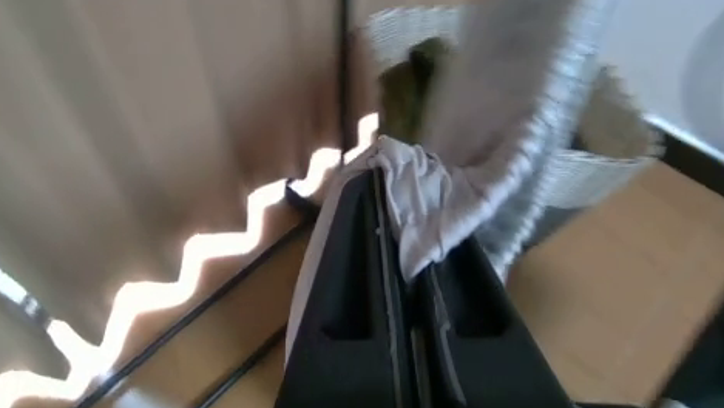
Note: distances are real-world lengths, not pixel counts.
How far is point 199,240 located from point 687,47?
125.3cm

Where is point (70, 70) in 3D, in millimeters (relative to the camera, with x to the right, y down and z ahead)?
(-382, -175, 652)

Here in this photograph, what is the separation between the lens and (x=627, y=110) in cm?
94.1

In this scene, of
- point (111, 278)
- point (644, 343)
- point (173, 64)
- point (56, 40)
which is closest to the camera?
point (56, 40)

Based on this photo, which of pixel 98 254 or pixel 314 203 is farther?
pixel 314 203

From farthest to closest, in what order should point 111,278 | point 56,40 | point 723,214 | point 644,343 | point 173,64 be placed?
1. point 723,214
2. point 644,343
3. point 111,278
4. point 173,64
5. point 56,40

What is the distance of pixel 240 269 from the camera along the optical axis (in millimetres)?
1110

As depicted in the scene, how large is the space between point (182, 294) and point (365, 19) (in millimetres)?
693

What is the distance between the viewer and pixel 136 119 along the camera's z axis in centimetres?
78.6

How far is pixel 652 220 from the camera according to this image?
1.318m

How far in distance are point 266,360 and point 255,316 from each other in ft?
0.325

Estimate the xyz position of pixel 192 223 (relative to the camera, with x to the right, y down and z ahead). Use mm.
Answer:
(-350, 39, 1032)

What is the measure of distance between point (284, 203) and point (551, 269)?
0.654 m

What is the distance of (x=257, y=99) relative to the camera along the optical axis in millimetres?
963

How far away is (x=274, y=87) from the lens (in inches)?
38.17

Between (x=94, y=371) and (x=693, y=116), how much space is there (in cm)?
153.5

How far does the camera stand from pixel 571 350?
1.090 m

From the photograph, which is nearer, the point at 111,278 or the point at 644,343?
the point at 111,278

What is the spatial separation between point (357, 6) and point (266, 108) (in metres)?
0.272

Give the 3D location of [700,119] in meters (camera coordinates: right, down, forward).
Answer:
(0.879, -0.219, 1.316)

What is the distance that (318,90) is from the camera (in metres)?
1.083

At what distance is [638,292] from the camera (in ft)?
3.916

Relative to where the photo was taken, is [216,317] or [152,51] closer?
[152,51]
